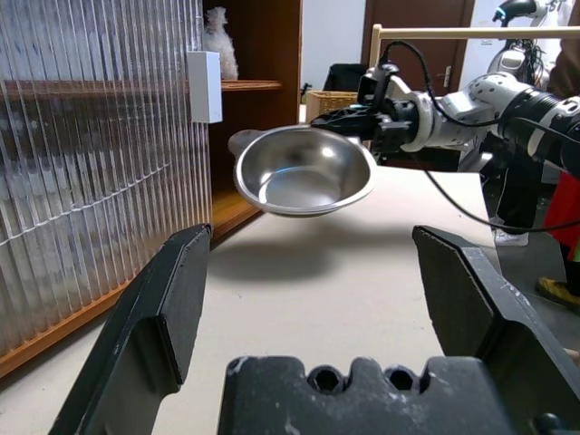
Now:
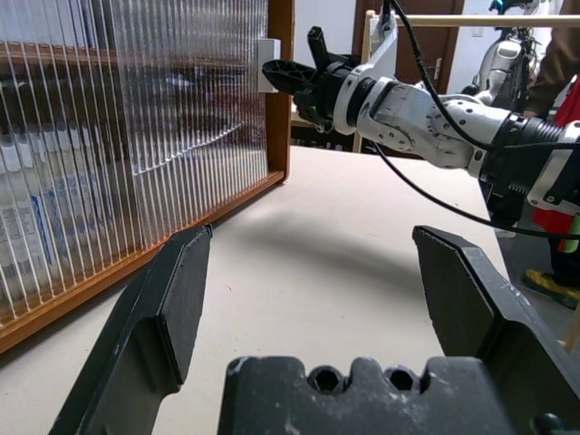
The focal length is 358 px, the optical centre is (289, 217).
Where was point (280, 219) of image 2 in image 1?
[288, 230]
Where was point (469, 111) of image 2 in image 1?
moved
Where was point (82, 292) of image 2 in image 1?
[105, 298]
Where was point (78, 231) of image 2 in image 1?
[101, 242]
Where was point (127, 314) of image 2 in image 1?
on the gripper
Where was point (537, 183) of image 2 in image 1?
moved
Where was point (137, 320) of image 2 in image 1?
on the gripper
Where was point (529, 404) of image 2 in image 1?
on the gripper
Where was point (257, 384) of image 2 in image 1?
on the gripper
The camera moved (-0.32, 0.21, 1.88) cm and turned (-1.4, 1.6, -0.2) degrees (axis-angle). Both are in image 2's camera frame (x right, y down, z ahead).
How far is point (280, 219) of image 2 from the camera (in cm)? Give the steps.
Same point in image 1: (288, 230)
Lens distortion: small
Without the rotation = (288, 230) rotated by (1.4, -1.6, 0.2) degrees = (278, 221)
Shift in x = 278 − 280 = -2 px, too small to triangulate
Depth by eye ≈ 41.4 cm
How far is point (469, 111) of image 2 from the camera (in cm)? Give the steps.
Same point in image 1: it moved, so can't triangulate
Depth by eye ≈ 30.0 cm
